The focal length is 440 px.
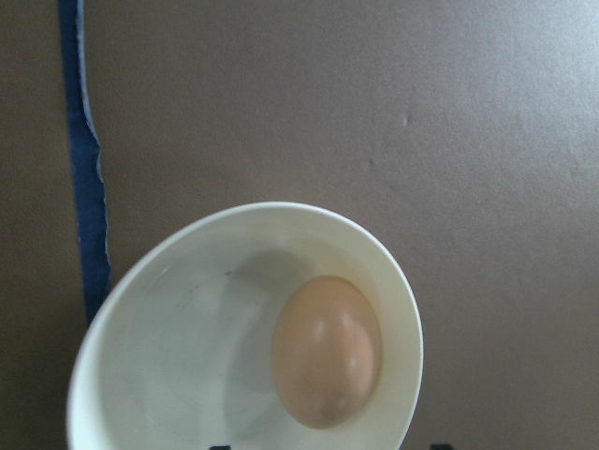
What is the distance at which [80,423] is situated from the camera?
4.74 inches

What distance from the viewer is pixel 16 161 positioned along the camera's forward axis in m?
0.144

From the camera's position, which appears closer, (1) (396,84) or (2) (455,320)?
(1) (396,84)

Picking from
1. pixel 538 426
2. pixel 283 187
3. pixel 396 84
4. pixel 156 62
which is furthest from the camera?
pixel 538 426

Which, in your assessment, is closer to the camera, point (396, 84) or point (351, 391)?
point (351, 391)

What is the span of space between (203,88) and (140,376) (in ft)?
0.366

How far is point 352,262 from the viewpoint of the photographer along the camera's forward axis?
0.167m

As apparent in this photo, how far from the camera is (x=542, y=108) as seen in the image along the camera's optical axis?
250mm

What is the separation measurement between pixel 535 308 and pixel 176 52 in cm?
24.0

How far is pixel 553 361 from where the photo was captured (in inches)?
10.70

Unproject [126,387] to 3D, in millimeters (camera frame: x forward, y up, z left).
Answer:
(160, -59, 64)

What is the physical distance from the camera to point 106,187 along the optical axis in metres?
0.156

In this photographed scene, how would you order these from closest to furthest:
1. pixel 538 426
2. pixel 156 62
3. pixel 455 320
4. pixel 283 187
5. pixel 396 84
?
1. pixel 156 62
2. pixel 283 187
3. pixel 396 84
4. pixel 455 320
5. pixel 538 426

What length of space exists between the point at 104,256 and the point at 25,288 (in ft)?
0.087

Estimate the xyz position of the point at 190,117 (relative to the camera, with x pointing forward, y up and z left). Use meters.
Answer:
(0.167, 0.042, 0.042)

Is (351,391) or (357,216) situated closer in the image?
(351,391)

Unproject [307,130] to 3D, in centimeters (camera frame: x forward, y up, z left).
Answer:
(18.8, 4.2, -0.3)

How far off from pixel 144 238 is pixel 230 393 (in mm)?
72

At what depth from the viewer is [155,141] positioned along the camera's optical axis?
16.2 cm

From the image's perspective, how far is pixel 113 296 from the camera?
11.8 cm

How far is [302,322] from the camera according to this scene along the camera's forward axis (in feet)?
0.543

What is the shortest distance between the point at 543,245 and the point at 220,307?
7.77 inches

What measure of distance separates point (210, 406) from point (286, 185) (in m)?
0.096
